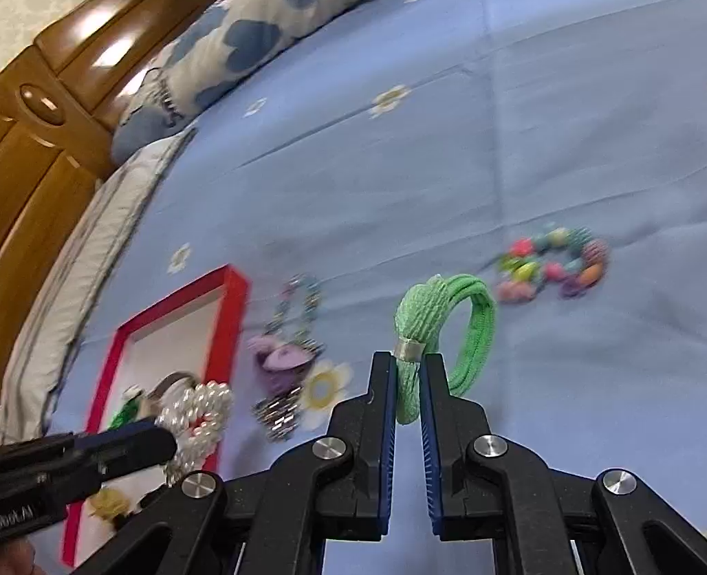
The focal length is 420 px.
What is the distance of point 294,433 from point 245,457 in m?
0.045

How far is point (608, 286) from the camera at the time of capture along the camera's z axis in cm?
18.0

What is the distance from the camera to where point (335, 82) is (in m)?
0.522

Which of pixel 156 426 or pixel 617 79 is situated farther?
pixel 617 79

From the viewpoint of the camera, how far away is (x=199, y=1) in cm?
135.9

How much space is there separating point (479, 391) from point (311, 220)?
22.8 cm

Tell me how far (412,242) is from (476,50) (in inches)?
9.43

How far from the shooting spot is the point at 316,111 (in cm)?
50.3

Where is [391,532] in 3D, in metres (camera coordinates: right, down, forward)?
(0.015, 0.117, 0.178)

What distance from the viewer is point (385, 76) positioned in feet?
1.465

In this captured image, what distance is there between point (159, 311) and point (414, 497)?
349mm

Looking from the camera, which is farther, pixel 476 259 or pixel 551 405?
pixel 476 259

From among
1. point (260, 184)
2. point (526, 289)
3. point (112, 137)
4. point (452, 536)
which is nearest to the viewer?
point (452, 536)

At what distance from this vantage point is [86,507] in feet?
1.077

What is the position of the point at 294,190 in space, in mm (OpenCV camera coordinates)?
(-61, -97, 419)

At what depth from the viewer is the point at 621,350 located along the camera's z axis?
16.0 centimetres

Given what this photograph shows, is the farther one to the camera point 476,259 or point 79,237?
point 79,237

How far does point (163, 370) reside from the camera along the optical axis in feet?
1.276

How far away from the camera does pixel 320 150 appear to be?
435 millimetres

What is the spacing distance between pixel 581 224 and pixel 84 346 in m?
0.702

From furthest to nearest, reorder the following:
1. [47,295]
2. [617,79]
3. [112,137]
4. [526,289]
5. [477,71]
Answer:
[112,137], [47,295], [477,71], [617,79], [526,289]

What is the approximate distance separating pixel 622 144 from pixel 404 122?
0.205 metres

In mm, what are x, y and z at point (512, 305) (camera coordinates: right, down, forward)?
(82, 10, 210)
